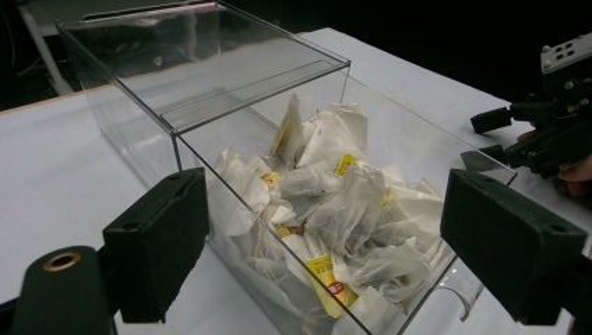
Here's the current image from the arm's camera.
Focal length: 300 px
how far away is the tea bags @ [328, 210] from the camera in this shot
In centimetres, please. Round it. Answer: 18 cm from the camera.
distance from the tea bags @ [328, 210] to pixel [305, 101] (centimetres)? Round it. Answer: My estimate is 9 cm.
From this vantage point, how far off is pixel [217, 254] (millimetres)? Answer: Its depth is about 230 mm.
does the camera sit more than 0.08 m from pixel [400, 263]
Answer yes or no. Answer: Yes.
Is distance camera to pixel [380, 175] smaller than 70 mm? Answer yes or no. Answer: No.
